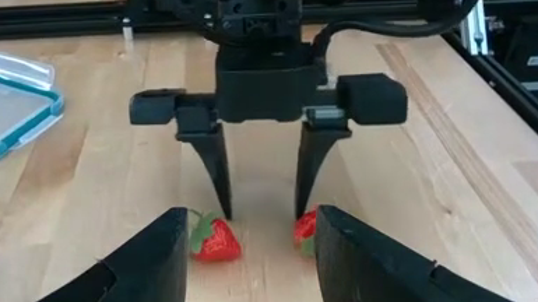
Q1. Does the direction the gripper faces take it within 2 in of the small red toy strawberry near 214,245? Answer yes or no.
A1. No

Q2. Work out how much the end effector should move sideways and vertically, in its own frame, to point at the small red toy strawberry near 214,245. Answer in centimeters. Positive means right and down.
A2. -0.7, 10.8

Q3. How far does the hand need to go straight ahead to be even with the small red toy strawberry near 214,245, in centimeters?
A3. 16.9

